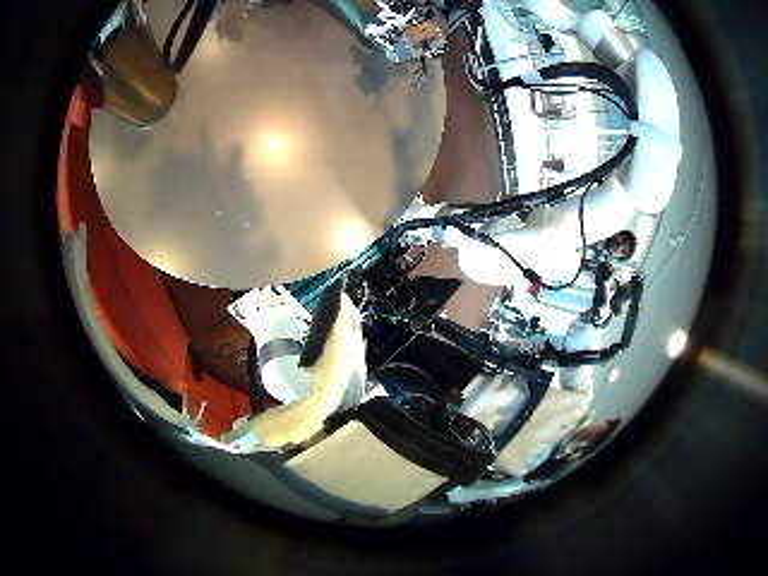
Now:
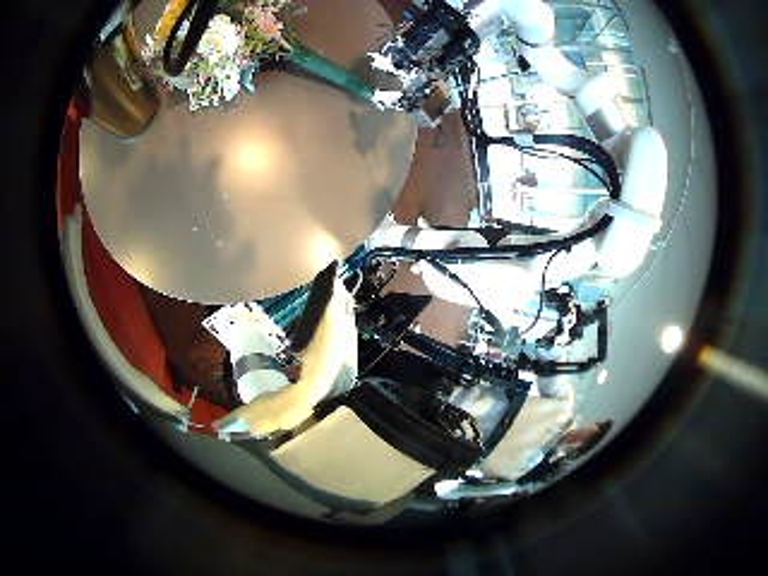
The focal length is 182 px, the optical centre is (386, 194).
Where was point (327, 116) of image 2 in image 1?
[350, 93]
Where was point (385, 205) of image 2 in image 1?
[413, 182]
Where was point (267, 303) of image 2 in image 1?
[295, 286]
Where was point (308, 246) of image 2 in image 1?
[335, 227]
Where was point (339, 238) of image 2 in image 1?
[367, 219]
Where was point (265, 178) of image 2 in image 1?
[289, 158]
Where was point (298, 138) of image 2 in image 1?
[322, 116]
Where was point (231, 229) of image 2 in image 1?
[256, 212]
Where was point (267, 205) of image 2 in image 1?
[292, 185]
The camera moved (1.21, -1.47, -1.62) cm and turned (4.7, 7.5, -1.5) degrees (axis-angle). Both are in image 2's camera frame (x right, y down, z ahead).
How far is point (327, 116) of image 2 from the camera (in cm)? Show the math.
Match in image 1: (350, 93)
Lens distortion: too large to triangulate
Depth by eye ≈ 34.6 cm
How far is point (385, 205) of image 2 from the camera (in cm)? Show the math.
Match in image 1: (413, 182)
Lens distortion: small
With the camera's turn undone = (413, 182) rotated by (-4.7, -7.5, 1.5) degrees = (389, 197)
Parallax in y = 197 − 205 = -8 px, too small to triangulate
Depth by eye ≈ 47.1 cm
